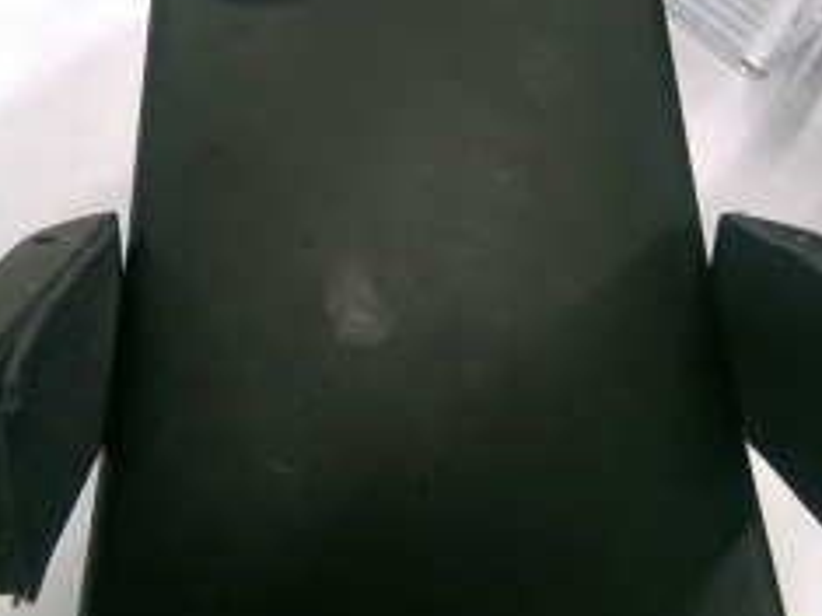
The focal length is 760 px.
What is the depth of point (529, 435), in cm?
8.6
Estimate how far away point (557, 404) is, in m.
0.087
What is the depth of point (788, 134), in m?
0.272
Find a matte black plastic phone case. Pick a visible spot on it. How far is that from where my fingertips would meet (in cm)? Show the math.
Where the fingertips would meet: pixel (403, 262), depth ~ 11.2 cm
Matte black plastic phone case: pixel (424, 460), depth ~ 8.6 cm
Forward = object depth - fingertip depth = 8.6 - 11.2 = -2.6 cm
Right of the fingertips ~ 0.0 cm
Down from the fingertips ~ 2.2 cm
Total distance = sqrt(forward**2 + right**2 + down**2) = sqrt((-2.6)**2 + 0.0**2 + 2.2**2) = 3.4 cm
